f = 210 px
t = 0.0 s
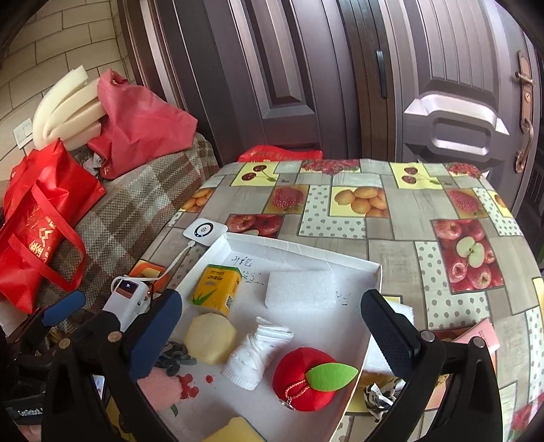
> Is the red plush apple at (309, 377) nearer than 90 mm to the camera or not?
no
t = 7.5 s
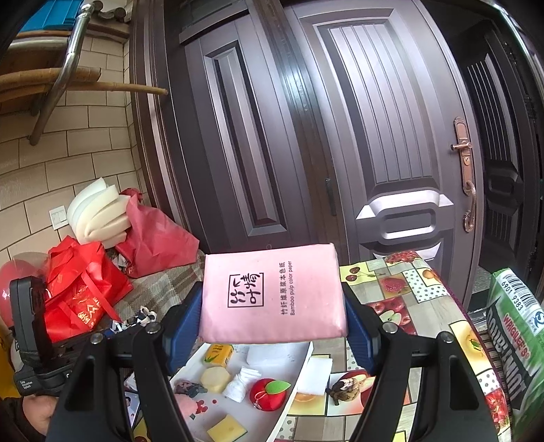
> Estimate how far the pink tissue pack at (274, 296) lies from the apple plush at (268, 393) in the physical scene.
322 mm
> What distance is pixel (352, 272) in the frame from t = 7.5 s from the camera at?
686 mm
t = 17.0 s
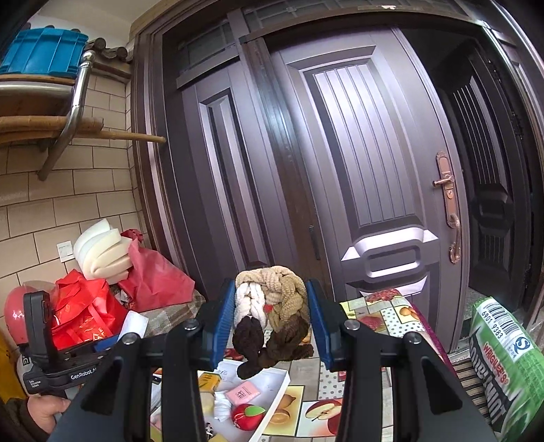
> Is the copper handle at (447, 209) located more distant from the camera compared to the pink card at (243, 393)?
yes
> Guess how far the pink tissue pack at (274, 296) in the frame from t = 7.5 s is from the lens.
97 mm
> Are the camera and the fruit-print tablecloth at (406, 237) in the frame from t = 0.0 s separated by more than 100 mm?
yes
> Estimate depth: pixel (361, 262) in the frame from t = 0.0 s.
255 mm
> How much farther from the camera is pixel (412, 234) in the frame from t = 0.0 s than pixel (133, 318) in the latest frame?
103 mm
